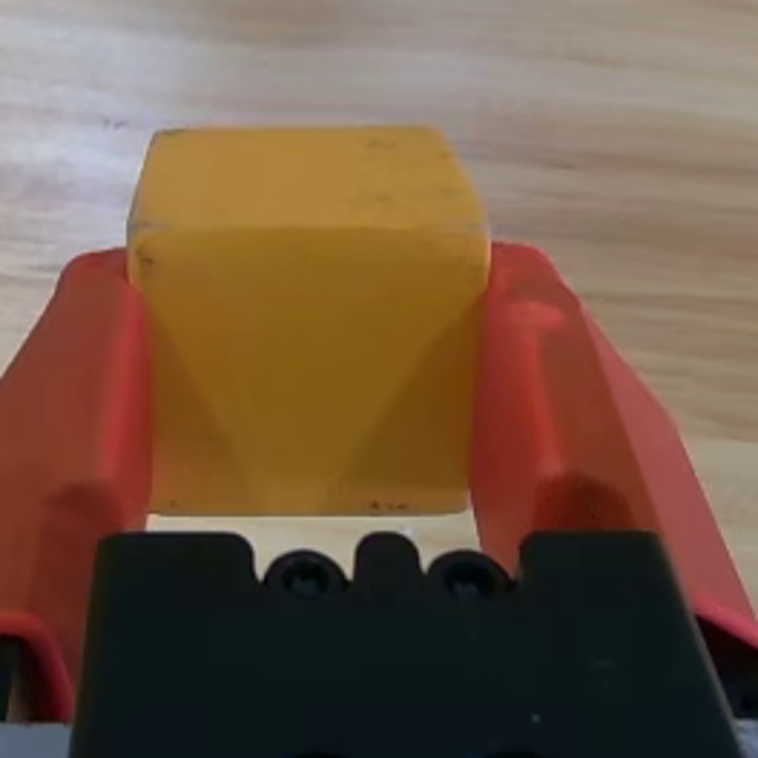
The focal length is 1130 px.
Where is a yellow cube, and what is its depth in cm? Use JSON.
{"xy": [305, 259], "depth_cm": 12.8}
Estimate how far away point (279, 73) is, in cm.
28.8
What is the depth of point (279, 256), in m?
0.128
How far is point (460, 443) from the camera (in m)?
0.138
